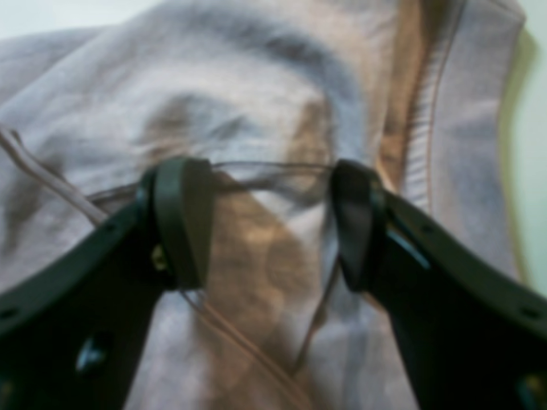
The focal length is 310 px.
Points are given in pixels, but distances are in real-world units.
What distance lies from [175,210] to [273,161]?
3.9 centimetres

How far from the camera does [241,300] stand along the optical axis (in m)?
0.104

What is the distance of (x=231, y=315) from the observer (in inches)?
4.06

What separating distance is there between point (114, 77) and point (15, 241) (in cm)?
7.2

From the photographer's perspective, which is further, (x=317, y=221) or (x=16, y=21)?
(x=16, y=21)

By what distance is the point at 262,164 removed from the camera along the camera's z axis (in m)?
0.106

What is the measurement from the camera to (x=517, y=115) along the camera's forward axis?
109mm

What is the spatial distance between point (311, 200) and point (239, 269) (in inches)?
1.35

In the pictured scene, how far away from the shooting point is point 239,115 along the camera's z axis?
0.111 m

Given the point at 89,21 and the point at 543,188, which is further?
the point at 89,21

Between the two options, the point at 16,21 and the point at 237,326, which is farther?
the point at 16,21

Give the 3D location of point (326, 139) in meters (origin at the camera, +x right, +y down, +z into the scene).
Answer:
(0.019, -0.023, 0.110)

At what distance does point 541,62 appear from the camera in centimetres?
11.1

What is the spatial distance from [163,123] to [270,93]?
0.040m

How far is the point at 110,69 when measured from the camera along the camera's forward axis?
0.387ft

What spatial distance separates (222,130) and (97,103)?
1.97 inches

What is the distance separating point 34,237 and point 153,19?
0.306ft

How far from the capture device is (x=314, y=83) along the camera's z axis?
0.112 meters

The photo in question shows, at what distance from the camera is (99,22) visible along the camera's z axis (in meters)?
0.139

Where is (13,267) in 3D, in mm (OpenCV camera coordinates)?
(-97, 24, 115)

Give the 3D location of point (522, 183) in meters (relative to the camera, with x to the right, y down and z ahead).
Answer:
(0.086, -0.008, 0.107)
